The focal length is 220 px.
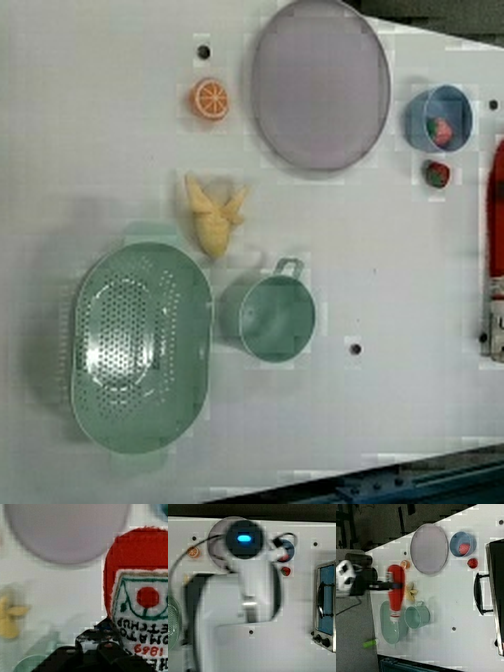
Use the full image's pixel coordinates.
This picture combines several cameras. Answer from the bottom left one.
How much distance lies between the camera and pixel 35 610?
0.479 meters

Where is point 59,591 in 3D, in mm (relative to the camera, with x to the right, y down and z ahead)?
(-53, 7, 473)

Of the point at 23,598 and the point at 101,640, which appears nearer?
the point at 101,640

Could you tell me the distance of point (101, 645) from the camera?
110mm

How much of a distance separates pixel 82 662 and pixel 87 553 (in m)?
0.377

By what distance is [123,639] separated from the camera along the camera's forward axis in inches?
5.15

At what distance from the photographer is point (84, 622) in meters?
0.460

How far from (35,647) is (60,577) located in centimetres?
15.8

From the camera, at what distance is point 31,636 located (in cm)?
47.4

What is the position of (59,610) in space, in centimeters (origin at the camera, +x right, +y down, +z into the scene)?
(-5.1, 4.9, 47.1)

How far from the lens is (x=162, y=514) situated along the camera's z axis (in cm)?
44.1

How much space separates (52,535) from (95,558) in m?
0.106

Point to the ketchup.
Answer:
(150,605)

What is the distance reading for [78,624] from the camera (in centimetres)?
46.2

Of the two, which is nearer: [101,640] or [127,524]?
[101,640]

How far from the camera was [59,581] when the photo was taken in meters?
0.475

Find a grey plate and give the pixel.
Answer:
(68, 528)

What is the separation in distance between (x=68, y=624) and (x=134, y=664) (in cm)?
38.8
